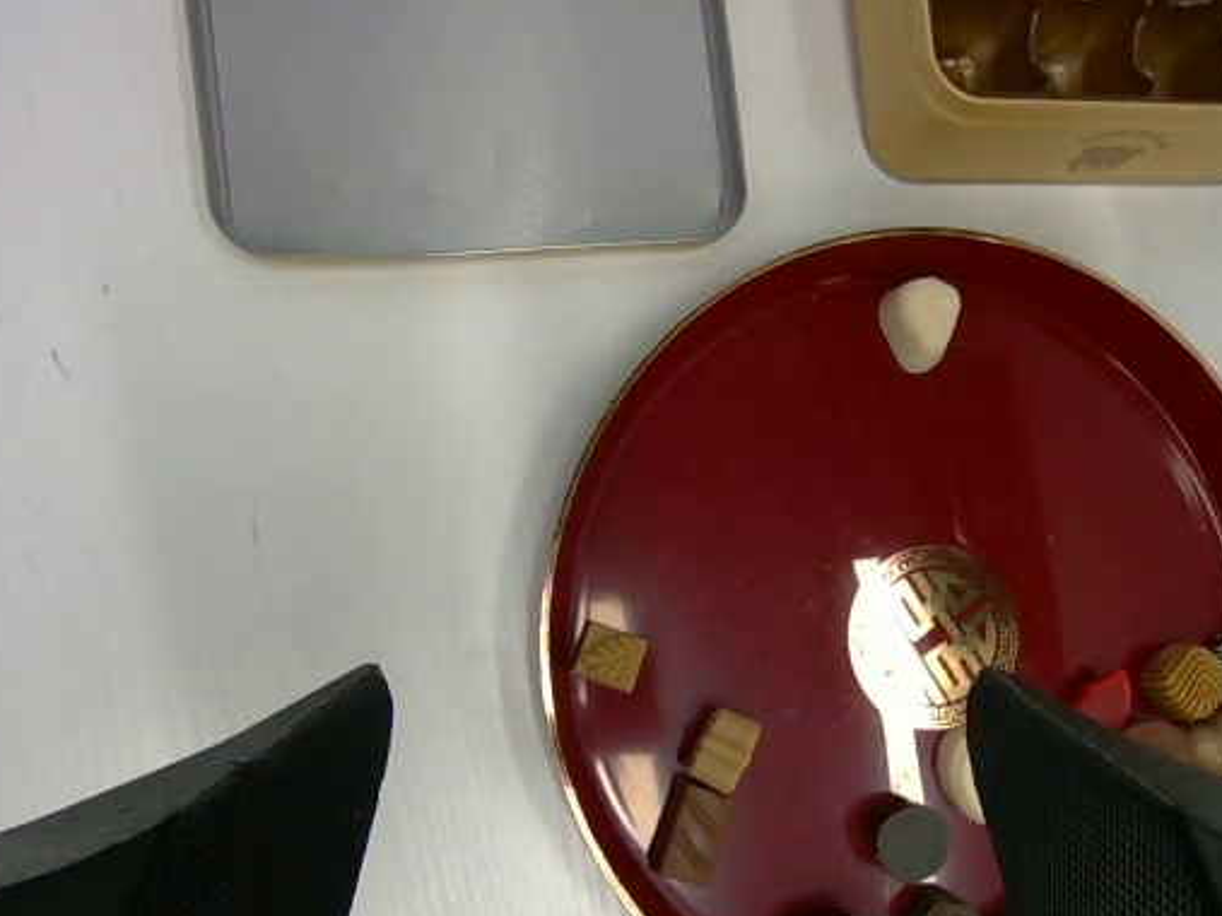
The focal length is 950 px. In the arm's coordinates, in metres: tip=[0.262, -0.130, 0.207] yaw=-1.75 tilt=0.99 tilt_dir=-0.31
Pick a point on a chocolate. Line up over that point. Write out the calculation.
Chocolate: pixel (692, 825)
Going straight down, the gripper lands at: (576, 684)
Offset right in the image ≈ 0.039 m
Offset up in the image ≈ -0.048 m
Image right, in the arm's axes = (cos(yaw), sin(yaw)) = (cos(-1.75), sin(-1.75)) = (-0.178, -0.984)
Image up, in the arm's axes = (-sin(yaw), cos(yaw)) = (0.984, -0.178)
Move = offset right × image right + offset up × image up = 0.039 × (-0.178, -0.984) + (-0.048) × (0.984, -0.178) = (-0.054, -0.030) m
Target = tip + move = (0.262, -0.130) + (-0.054, -0.030) = (0.208, -0.160) m
Distance to move = √((-0.054)² + (-0.030)²) = 0.062 m
Already lined up (within 0.02 m)? 0.062 ≥ 0.02, so no
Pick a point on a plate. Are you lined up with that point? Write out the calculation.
Plate: pixel (784, 512)
Going straight down, the gripper lands at: (576, 684)
Offset right in the image ≈ 0.076 m
Offset up in the image ≈ 0.063 m
Image right, in the arm's axes = (cos(yaw), sin(yaw)) = (cos(-1.75), sin(-1.75)) = (-0.178, -0.984)
Image up, in the arm's axes = (-sin(yaw), cos(yaw)) = (0.984, -0.178)
Move = offset right × image right + offset up × image up = 0.076 × (-0.178, -0.984) + 0.063 × (0.984, -0.178) = (0.048, -0.086) m
Target = tip + move = (0.262, -0.130) + (0.048, -0.086) = (0.310, -0.216) m
Distance to move = √(0.048² + (-0.086)²) = 0.098 m
Lined up (within 0.02 m)? 0.098 ≥ 0.02, so no
